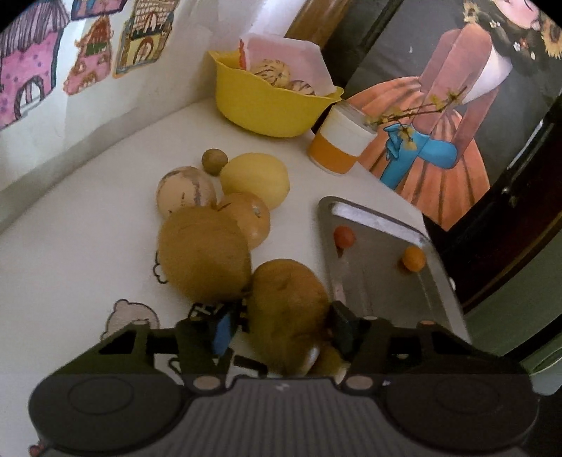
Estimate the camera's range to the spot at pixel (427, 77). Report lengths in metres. I'd estimate 0.521 m.
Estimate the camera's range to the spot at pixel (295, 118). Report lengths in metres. I'd estimate 0.333 m.
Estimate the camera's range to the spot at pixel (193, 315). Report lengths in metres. I'd estimate 0.154 m.
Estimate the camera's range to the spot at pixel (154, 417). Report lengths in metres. I'd estimate 0.043 m.
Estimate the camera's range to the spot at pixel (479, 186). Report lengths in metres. I'd estimate 0.681 m.
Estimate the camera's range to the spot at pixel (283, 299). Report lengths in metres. I'd estimate 0.134 m.
